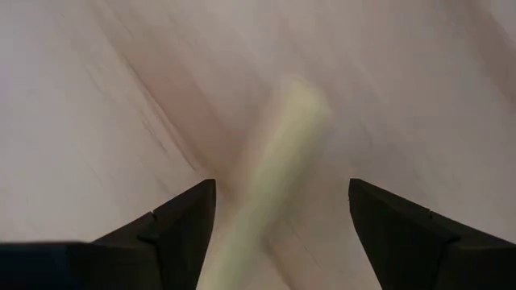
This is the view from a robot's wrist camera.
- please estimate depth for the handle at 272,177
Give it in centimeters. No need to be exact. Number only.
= 12
